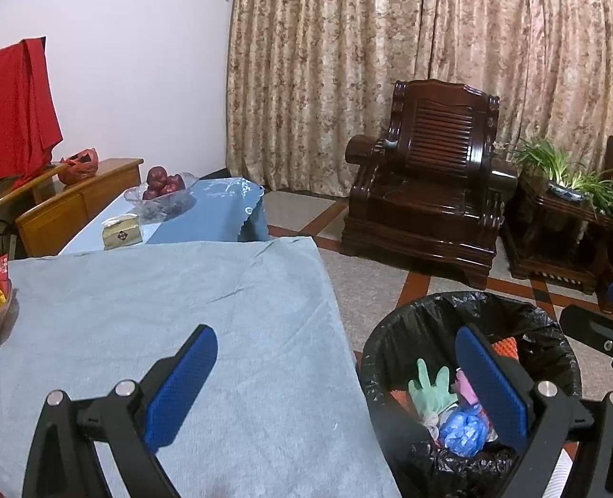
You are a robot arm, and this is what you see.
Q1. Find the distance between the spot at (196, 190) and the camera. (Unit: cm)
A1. 107.4 centimetres

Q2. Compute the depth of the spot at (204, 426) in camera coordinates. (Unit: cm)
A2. 30.3 centimetres

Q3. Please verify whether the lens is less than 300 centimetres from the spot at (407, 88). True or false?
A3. true

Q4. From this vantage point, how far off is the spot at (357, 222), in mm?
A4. 1482 millimetres

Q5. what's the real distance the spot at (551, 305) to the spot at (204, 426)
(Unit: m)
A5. 1.609 metres

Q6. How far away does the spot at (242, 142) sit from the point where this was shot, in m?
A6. 2.563 metres

